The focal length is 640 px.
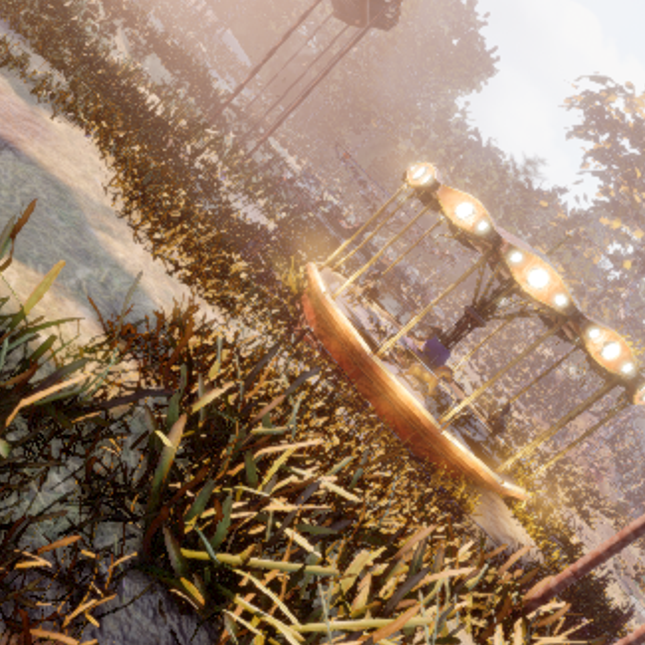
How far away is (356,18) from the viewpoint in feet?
97.6

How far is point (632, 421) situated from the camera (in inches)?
2465

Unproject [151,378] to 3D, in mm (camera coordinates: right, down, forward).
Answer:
(-1548, 482, 5543)

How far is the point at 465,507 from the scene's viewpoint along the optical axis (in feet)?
46.1

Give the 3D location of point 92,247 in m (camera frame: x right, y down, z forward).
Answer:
(-2.62, -0.86, 6.82)

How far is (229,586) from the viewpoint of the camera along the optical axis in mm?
4347

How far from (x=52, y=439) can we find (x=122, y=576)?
3.90 ft

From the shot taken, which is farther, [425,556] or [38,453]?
[425,556]

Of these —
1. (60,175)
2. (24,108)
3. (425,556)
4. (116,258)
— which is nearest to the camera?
(425,556)

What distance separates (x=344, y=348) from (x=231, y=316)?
6811mm

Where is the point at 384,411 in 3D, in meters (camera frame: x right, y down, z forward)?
(1.23, 1.90, 14.39)

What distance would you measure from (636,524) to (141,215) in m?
7.21

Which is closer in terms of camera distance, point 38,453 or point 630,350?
point 38,453

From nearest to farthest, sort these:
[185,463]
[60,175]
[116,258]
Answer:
[185,463] < [116,258] < [60,175]

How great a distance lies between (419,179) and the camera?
15.2m

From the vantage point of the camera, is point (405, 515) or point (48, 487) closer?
point (48, 487)

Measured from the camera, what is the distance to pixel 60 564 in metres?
3.47

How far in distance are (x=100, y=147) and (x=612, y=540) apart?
8779mm

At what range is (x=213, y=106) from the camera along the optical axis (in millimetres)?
35942

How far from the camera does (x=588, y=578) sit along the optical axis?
60.4 ft

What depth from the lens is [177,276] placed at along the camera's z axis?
8332 millimetres

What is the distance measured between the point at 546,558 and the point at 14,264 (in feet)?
45.4

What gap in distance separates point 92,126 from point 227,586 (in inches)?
334
